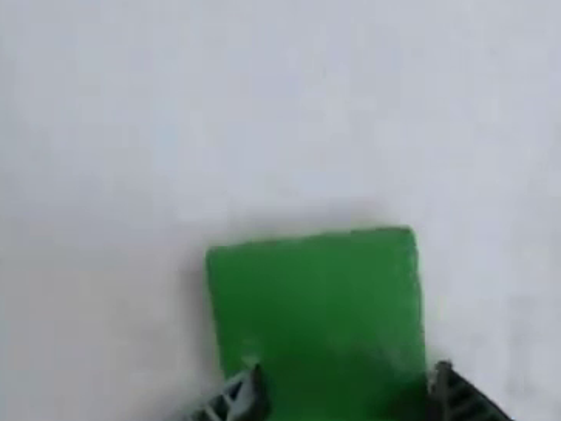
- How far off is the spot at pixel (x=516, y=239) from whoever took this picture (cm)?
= 12.1
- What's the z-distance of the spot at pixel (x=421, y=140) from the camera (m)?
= 0.119
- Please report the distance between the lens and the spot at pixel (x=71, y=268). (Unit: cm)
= 12.0
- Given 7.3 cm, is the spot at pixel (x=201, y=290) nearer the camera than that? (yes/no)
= No.
